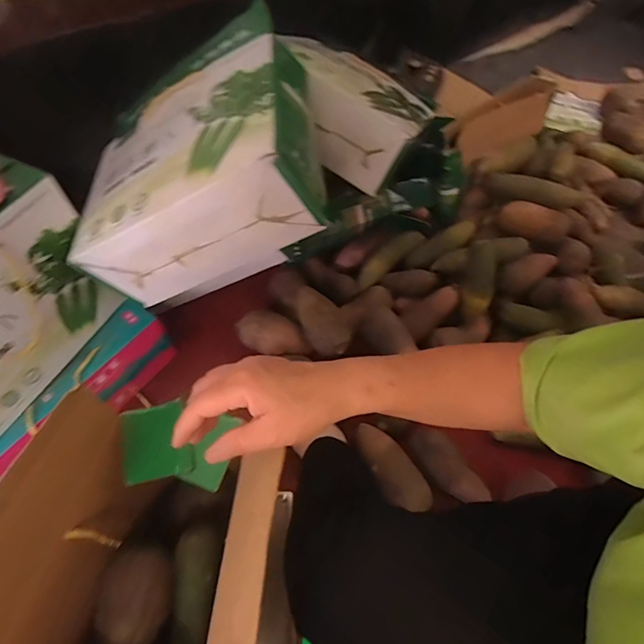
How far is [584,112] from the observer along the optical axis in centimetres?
119.3

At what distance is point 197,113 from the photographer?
563 millimetres

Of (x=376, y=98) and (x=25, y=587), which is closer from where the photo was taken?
(x=25, y=587)

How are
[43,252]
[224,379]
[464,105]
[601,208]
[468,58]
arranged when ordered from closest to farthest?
[224,379] < [43,252] < [601,208] < [464,105] < [468,58]

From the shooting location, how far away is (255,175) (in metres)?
0.473

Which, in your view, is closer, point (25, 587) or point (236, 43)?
point (25, 587)

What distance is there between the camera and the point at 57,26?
0.693 metres

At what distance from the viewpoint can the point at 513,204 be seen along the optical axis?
872 millimetres

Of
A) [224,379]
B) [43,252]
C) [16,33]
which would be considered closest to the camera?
[224,379]

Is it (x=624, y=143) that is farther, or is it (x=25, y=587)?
(x=624, y=143)

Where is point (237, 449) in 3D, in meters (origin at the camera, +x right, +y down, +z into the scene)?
(-0.064, 0.096, 0.307)

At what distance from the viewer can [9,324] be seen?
57.3cm

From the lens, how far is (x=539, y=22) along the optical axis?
63.77 inches

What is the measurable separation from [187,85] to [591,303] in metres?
0.827

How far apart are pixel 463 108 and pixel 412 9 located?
1.019ft

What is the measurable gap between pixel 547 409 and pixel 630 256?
1038 mm

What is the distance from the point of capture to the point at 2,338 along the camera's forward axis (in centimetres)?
57.1

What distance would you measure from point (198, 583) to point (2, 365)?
0.416 metres

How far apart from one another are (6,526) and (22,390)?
385mm

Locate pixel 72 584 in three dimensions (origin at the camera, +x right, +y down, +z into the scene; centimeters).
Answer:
(-23.4, 24.6, 38.0)

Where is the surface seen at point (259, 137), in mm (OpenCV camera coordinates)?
(-73, -215, 473)

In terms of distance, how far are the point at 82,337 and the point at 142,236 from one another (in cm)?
28.3

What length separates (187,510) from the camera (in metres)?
0.516
